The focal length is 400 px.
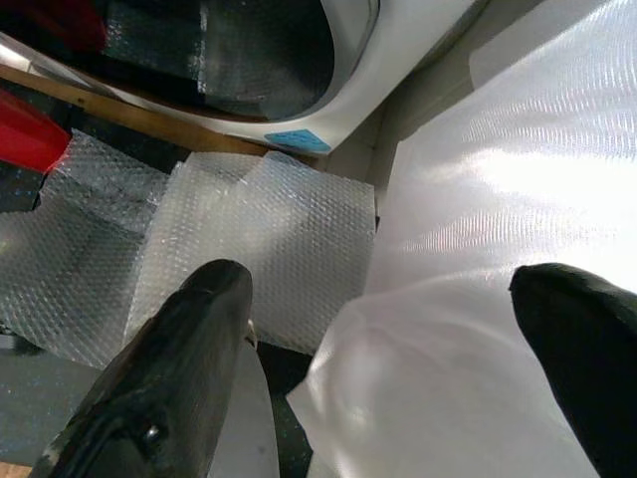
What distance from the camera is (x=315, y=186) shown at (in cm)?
57.6

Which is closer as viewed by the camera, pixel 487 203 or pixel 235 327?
pixel 235 327

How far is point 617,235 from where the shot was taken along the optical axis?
0.454 feet

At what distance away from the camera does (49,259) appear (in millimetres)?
470

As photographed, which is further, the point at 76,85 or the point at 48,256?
the point at 76,85

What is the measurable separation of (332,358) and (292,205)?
30.0 centimetres

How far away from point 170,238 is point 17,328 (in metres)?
0.173

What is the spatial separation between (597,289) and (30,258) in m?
0.535

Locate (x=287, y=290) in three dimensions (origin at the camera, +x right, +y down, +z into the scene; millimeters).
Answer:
(-38, 67, 499)

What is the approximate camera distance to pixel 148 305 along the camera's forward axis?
15.50 inches

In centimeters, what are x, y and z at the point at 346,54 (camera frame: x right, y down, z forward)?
(2.2, -13.4, 29.3)

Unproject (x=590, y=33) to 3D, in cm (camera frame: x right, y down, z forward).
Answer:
(11.7, -8.7, 16.9)

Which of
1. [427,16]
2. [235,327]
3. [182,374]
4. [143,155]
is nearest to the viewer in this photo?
[182,374]

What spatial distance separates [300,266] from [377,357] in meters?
0.284

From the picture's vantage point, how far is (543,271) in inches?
3.64

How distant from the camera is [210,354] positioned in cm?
7.3

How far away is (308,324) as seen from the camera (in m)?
0.487

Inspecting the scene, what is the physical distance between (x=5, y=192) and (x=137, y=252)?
0.205m

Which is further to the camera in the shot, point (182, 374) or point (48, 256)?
point (48, 256)

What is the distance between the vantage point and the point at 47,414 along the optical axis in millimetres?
564

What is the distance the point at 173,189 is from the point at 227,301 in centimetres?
47.7

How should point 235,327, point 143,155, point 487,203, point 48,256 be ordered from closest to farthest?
point 235,327 < point 487,203 < point 48,256 < point 143,155

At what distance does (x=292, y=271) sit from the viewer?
513mm
